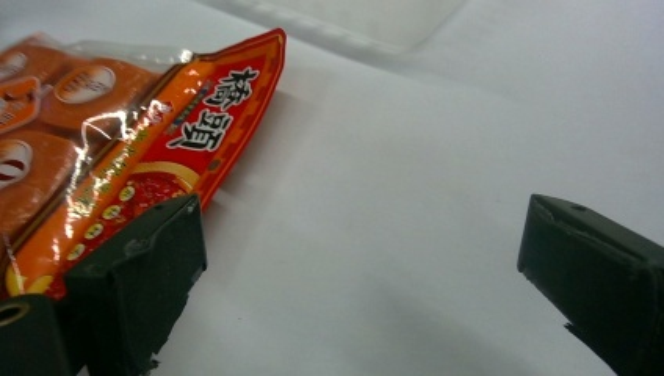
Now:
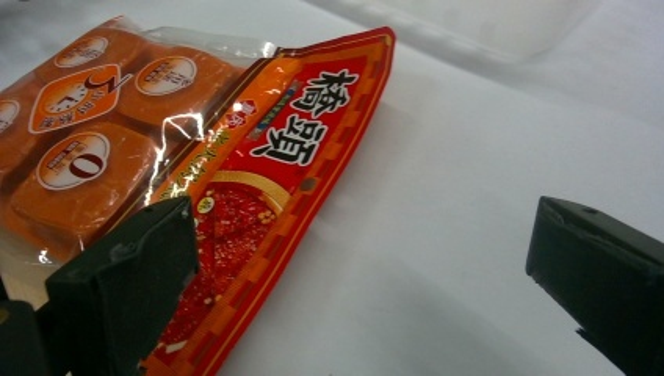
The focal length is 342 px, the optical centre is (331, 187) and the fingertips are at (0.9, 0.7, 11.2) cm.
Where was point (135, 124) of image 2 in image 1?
[56, 130]
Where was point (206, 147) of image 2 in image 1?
[127, 145]
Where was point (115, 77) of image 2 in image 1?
[34, 89]
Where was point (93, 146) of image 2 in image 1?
[14, 152]
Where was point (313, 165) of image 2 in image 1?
[220, 149]
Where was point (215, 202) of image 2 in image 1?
[135, 190]
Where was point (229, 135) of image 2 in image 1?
[148, 132]
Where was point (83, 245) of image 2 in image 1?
[9, 240]
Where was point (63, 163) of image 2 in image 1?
out of view
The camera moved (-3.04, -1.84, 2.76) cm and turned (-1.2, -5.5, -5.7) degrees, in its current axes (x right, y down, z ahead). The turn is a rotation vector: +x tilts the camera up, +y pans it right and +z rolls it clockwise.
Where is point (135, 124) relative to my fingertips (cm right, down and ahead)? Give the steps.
Match in image 1: (56, 130)
Lens distortion: small, but there's too little parallax to triangulate reliably
Depth ≈ 18.0 cm
Right of the camera = (x - centre x) · depth / focal length = (135 - 331) · 18.0 / 342 = -10.3 cm
Down from the camera = (y - centre y) · depth / focal length = (124 - 187) · 18.0 / 342 = -3.3 cm
Offset = (right, down, depth) - fingertips = (-10.3, -3.3, 18.0) - (0.9, 0.7, 11.2) = (-11.2, -4.0, 6.8) cm
Between the fingers? no
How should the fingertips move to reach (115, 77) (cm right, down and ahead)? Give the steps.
Match in image 1: (34, 89)
Lens distortion: small
With the camera's turn undone = (34, 89) rotated by (1.2, 5.5, 5.7) degrees = (96, 63)
Disparity in x = 96 - 115 = -19 px
Pixels from centre = 96 - 331 = -235 px
Depth = (focal length · move right - pixels from centre · move ahead) / disparity = (342 · (-3.04) - (-235) · 2.76) / (-19) = (-1039.68 - (-648.6)) / (-19) = -391.08 / (-19) = 20.6 cm
Right of the camera ≈ -13.2 cm
Down from the camera ≈ -6.7 cm
Offset = (right, down, depth) - fingertips = (-13.2, -6.7, 20.6) - (0.9, 0.7, 11.2) = (-14.1, -7.4, 9.4) cm
Between the fingers? no
